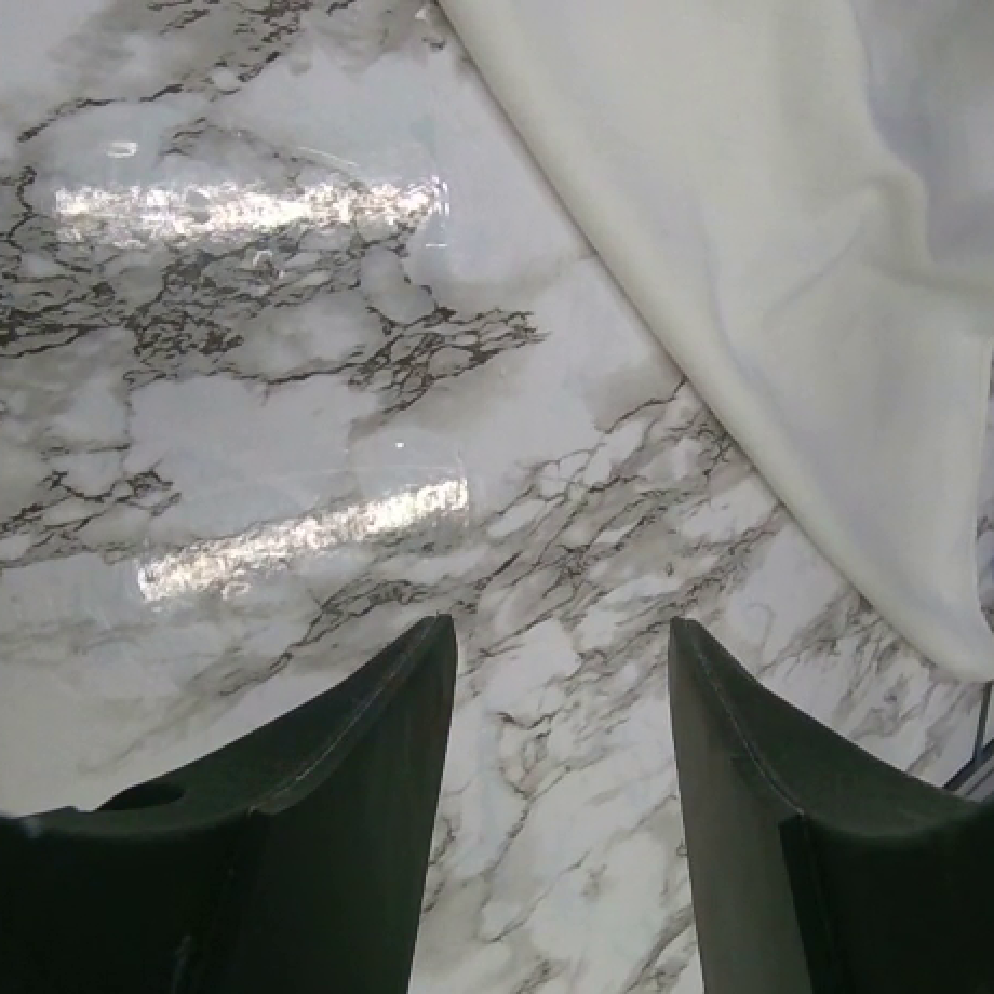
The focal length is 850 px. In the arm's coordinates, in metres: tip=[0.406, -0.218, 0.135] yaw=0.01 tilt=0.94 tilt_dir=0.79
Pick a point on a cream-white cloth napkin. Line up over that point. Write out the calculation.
Cream-white cloth napkin: at (789, 171)
Going straight down, the gripper lands at: (278, 517)
Offset right in the picture ≈ 0.219 m
Offset up in the picture ≈ 0.106 m
Picture right, in the arm's axes = (cos(yaw), sin(yaw)) = (cos(0.01), sin(0.01)) = (1.000, 0.010)
Picture up, in the arm's axes = (-sin(yaw), cos(yaw)) = (-0.010, 1.000)
Move = offset right · picture right + offset up · picture up = 0.219 · (1.000, 0.010) + 0.106 · (-0.010, 1.000) = (0.218, 0.108) m
New position = tip + move = (0.406, -0.218) + (0.218, 0.108) = (0.624, -0.110) m
Length of the move = √(0.218² + 0.108²) = 0.243 m
Already lined up (within 0.02 m)? 0.243 ≥ 0.02, so no
